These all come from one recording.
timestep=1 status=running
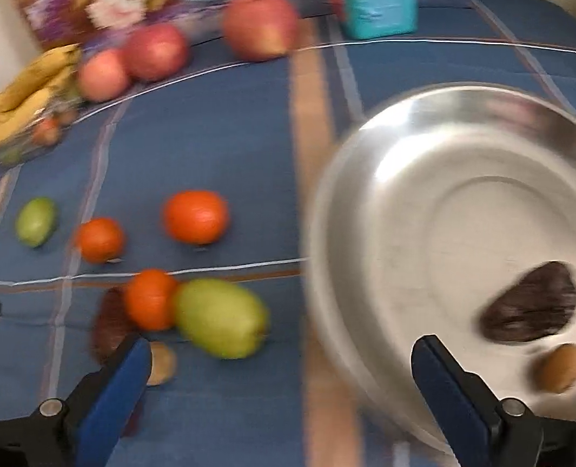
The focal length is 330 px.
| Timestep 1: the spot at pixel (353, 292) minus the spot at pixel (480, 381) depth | 9 cm |
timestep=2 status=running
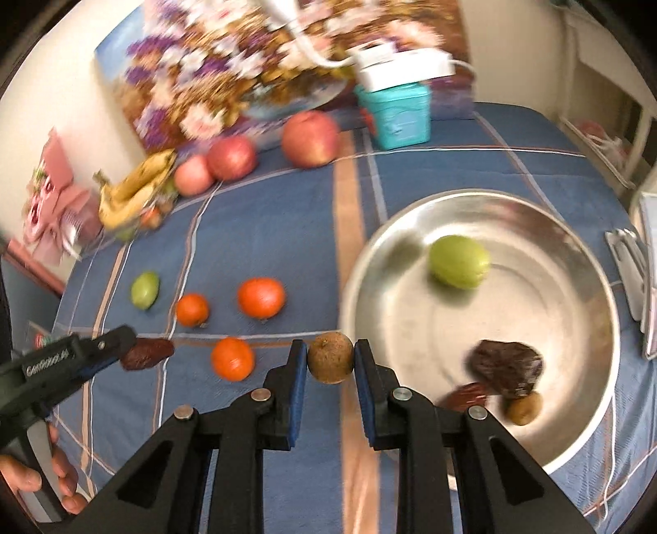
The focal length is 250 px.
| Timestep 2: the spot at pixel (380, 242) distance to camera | 19 cm |
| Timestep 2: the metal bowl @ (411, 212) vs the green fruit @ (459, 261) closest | the green fruit |
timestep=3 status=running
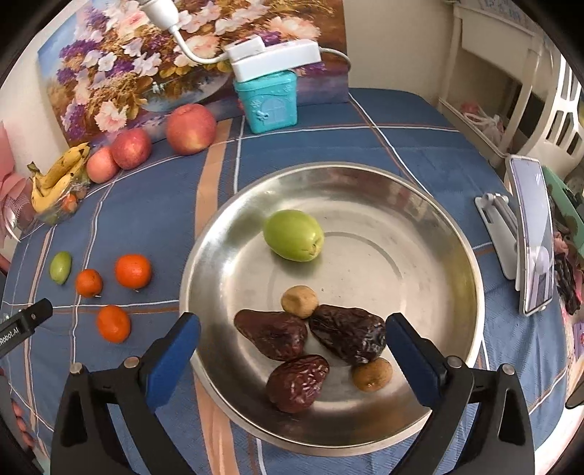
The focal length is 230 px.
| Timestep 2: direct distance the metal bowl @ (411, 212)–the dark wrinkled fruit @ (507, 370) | 14 cm |
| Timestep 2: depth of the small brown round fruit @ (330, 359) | 11 cm |
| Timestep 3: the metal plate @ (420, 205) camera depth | 18 cm |
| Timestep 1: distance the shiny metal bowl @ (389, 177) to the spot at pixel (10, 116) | 46 cm |
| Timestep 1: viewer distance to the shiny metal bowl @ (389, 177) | 20 cm |
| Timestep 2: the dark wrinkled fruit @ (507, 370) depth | 12 cm |
